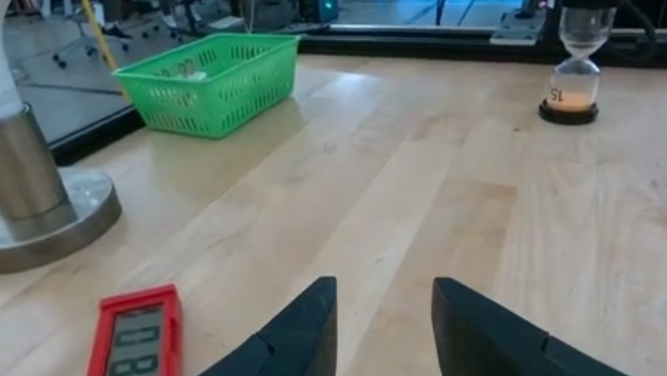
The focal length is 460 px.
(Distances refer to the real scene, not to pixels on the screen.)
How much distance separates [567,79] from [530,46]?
0.553ft

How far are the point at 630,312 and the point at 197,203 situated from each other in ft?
0.847

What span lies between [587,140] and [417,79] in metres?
0.203

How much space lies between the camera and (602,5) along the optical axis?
33.0 cm

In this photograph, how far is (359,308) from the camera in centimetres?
21.8

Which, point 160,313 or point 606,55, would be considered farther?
point 606,55

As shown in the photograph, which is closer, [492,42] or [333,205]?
[333,205]

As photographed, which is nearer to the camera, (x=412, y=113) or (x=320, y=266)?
(x=320, y=266)

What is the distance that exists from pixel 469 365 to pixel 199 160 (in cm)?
32.8

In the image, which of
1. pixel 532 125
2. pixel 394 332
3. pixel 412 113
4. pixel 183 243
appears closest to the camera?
pixel 394 332

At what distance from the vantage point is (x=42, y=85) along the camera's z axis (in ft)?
11.912

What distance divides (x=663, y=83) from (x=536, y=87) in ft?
0.379

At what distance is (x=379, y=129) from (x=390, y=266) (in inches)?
7.13

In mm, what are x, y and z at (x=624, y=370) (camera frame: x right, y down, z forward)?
(114, 72, 175)

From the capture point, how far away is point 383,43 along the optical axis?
595 millimetres

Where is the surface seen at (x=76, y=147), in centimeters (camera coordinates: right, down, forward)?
(-21.9, -3.4, 39.6)

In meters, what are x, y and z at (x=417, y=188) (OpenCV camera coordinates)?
(0.056, 0.000, 0.309)

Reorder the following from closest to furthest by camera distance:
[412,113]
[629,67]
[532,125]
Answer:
[532,125]
[412,113]
[629,67]

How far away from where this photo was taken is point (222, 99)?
1.317 ft

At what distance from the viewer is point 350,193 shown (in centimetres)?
31.1

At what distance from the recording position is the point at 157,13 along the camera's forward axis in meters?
4.357

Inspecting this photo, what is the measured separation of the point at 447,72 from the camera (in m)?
0.519

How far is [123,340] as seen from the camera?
0.643ft
